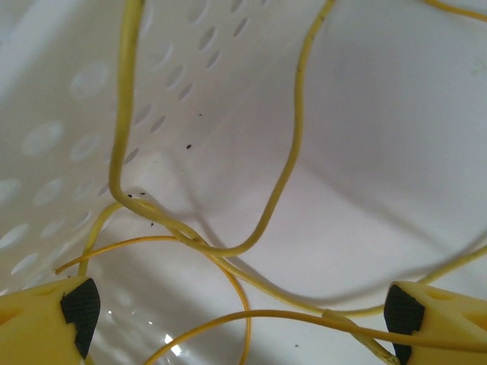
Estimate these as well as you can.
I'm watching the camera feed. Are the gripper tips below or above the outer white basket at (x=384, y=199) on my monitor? below
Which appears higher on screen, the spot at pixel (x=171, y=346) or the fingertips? the fingertips
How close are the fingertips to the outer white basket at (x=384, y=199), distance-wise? 7.7cm
